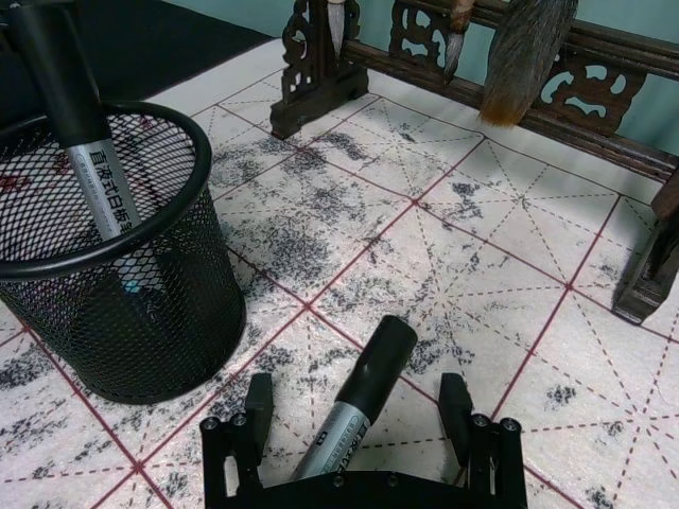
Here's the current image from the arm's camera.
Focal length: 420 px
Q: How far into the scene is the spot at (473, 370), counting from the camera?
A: 19.5 cm.
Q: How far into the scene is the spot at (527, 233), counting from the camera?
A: 25.3 cm.
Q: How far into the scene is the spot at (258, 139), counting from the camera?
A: 31.9 cm.
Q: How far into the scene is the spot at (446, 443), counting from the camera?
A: 17.4 cm.
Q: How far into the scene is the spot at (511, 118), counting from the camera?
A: 22.2 cm.
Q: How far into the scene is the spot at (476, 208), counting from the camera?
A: 26.7 cm.
